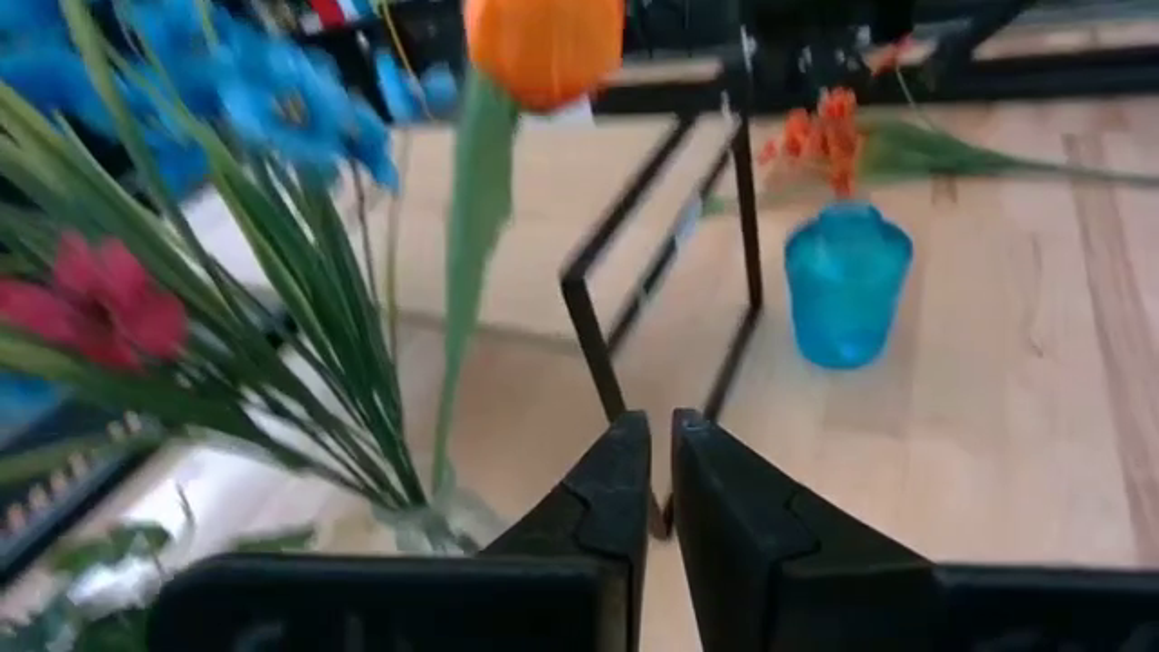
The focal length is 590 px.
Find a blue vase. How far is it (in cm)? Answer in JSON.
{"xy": [846, 250], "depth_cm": 33.5}
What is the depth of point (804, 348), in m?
0.391
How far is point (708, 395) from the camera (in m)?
0.391
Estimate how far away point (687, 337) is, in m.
0.437
